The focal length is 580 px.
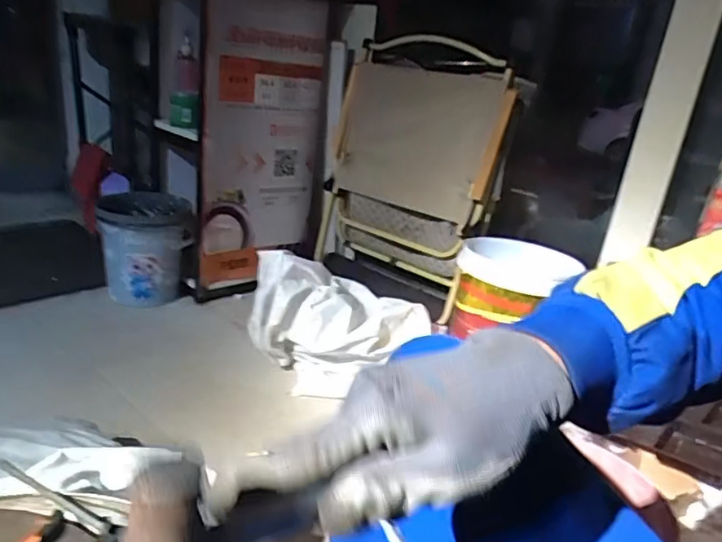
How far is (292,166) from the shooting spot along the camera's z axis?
1.74 metres

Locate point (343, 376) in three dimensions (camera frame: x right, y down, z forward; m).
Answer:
(-0.042, 0.249, 1.347)

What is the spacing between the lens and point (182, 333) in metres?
1.51

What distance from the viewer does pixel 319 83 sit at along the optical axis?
1.53m

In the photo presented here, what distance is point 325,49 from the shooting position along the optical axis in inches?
55.84

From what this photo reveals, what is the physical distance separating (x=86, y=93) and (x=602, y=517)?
77.02 inches

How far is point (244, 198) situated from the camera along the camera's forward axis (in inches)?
66.55

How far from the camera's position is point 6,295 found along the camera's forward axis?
1.53 metres

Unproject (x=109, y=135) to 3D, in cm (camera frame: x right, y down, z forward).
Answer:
(-87.1, -46.8, 197.6)

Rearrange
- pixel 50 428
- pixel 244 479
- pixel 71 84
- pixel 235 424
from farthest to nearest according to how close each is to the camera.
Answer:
pixel 71 84, pixel 235 424, pixel 50 428, pixel 244 479

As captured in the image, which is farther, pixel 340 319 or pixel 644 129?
pixel 340 319

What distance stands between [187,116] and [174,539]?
151.9 cm

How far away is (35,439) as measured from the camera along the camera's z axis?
825 millimetres

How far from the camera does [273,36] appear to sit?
1366 mm

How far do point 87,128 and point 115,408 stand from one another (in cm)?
110.7

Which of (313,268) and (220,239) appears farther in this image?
(220,239)

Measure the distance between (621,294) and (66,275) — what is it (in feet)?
5.60

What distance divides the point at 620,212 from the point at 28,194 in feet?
7.10

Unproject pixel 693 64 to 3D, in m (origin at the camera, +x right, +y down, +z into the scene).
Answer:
(0.550, -0.342, 0.971)

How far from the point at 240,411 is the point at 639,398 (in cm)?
104.8

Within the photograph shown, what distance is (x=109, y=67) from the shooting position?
1762 millimetres

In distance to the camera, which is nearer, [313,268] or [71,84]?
[313,268]

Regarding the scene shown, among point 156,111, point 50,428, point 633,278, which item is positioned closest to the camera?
point 633,278
